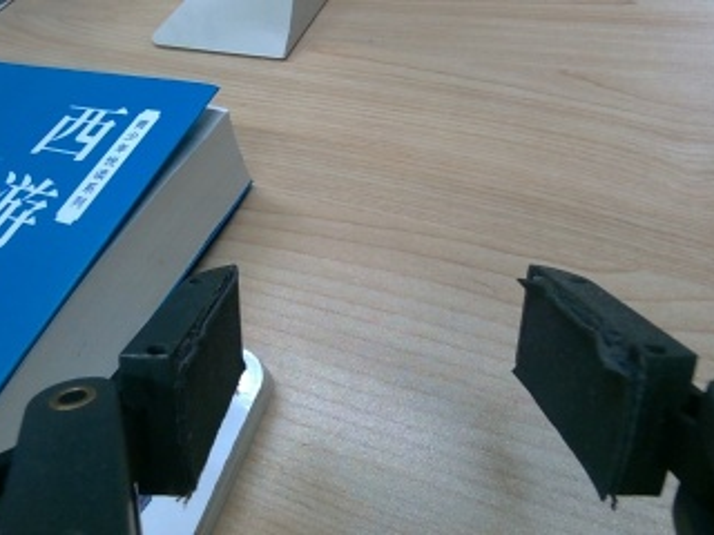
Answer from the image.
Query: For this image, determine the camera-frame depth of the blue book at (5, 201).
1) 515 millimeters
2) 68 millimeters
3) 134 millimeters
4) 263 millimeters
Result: 3
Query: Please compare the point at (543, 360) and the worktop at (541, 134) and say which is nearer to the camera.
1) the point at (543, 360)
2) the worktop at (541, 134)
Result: 1
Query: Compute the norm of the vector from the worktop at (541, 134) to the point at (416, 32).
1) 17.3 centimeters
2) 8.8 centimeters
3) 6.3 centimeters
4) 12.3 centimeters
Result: 2
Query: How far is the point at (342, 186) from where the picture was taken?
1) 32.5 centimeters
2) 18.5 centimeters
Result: 2
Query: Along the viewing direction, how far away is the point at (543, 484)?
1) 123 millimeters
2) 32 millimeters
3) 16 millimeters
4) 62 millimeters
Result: 1
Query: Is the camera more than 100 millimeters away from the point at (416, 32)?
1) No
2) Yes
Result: 2
